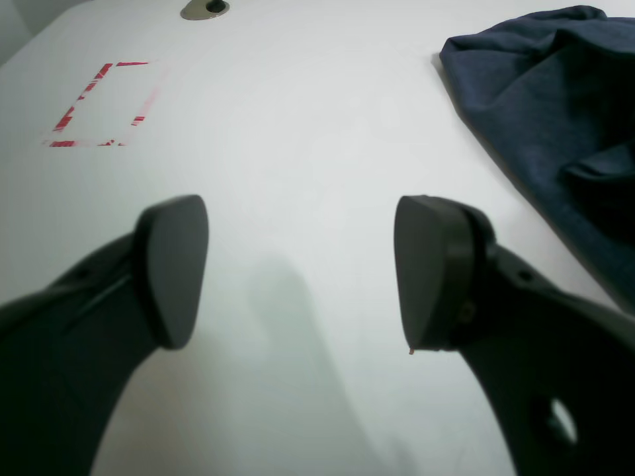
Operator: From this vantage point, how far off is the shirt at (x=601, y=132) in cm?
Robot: 25
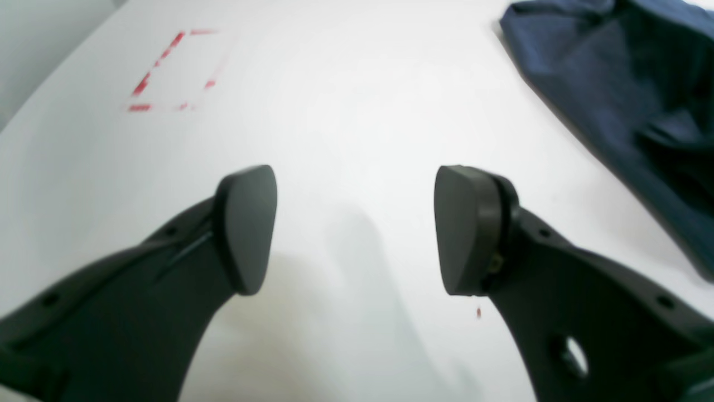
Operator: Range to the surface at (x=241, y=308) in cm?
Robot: 16
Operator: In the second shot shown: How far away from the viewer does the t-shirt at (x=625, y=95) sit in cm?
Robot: 22
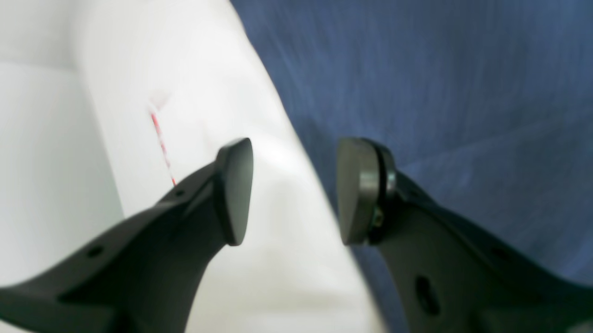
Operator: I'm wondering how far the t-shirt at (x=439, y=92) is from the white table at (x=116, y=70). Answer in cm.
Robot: 45
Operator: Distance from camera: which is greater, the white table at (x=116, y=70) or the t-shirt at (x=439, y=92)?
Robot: white table
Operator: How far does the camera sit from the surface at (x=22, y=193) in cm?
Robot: 38
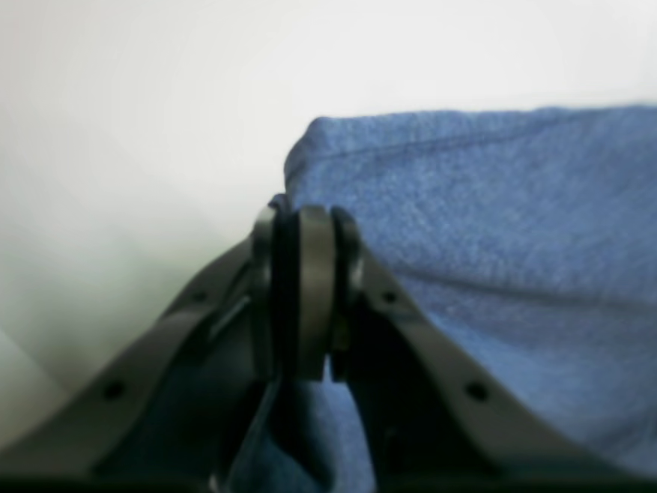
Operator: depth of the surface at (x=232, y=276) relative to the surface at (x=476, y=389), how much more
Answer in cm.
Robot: 3
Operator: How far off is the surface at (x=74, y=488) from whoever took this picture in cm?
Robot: 4
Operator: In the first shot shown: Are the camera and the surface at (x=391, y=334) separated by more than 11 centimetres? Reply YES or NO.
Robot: YES
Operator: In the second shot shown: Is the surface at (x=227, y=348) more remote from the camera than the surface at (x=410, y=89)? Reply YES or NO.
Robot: NO
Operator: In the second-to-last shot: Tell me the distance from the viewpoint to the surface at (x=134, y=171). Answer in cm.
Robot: 36
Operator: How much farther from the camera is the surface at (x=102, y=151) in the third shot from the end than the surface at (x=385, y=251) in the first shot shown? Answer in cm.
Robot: 4
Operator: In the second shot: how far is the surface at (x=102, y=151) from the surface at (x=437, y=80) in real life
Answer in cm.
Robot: 30
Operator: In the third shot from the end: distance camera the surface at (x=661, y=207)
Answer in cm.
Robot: 17
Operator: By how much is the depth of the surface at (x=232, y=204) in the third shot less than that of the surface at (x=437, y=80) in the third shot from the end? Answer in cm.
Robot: 17
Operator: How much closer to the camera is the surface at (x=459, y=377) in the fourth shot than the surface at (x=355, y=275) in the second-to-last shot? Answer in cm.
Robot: 10
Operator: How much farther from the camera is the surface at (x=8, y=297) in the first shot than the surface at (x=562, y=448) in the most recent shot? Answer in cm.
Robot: 16
